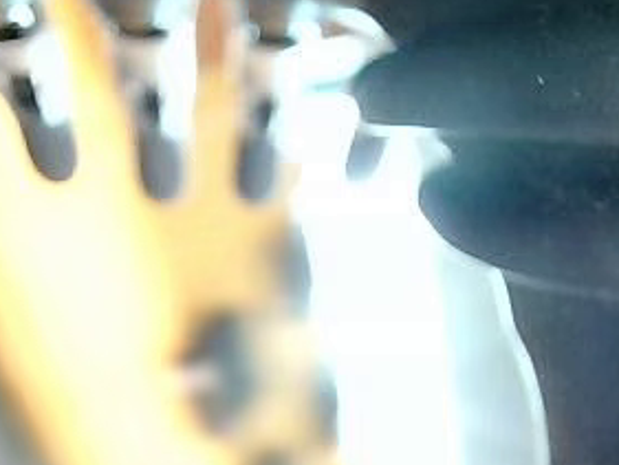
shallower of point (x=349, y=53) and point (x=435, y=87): point (x=435, y=87)
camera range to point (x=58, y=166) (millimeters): 193
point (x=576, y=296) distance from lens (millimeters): 83
